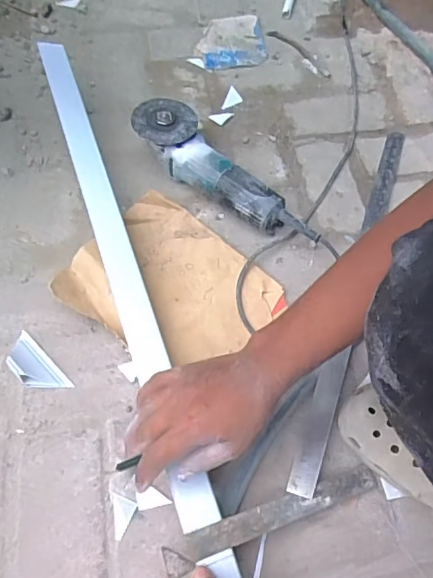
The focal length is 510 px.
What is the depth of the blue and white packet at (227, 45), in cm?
97.5
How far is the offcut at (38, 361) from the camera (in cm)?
64.1
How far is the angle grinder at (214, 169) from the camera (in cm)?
76.2
